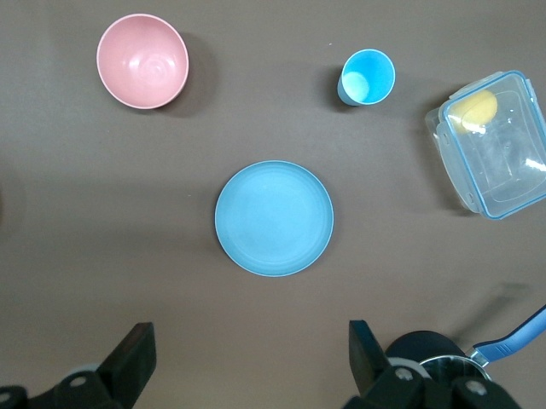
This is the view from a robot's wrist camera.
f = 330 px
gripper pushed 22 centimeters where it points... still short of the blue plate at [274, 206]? yes
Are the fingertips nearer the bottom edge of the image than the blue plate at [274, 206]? yes
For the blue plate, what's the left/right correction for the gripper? 1.3 centimeters to the right
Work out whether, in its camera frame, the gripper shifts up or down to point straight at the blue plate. up
